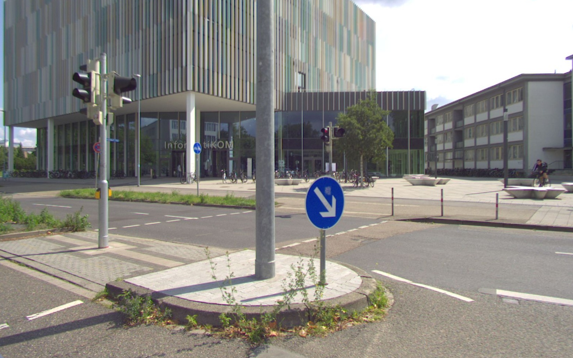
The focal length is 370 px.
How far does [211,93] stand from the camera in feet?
111

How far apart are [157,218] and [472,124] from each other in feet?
173

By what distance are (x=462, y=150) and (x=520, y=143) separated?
14.8 metres

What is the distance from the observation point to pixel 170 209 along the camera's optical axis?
16.0 metres

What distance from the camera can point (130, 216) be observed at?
1288 cm

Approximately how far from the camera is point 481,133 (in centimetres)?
5183

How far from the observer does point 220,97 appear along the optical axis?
34793mm

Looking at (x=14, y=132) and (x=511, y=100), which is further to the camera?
(x=14, y=132)

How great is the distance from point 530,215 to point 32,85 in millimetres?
60713

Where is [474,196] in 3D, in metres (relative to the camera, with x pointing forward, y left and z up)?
(19.66, -9.74, -0.88)

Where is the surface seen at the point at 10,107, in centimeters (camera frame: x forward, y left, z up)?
(5550, 4371, 1096)

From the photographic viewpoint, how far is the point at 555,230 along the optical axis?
10.1 meters

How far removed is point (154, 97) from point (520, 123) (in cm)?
4270

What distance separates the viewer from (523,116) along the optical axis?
42548 mm

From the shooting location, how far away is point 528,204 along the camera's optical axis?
15759mm

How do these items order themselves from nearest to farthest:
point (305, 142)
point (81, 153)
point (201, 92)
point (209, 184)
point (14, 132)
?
point (201, 92), point (209, 184), point (305, 142), point (81, 153), point (14, 132)

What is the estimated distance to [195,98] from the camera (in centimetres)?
3317

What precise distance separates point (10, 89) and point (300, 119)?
156 ft

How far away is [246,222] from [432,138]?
64.1m

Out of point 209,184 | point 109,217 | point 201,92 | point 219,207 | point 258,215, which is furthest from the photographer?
point 209,184

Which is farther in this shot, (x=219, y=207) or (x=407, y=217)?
(x=219, y=207)

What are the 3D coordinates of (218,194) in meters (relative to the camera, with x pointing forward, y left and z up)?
(24.34, 4.56, -0.98)

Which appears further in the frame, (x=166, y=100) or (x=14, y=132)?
(x=14, y=132)
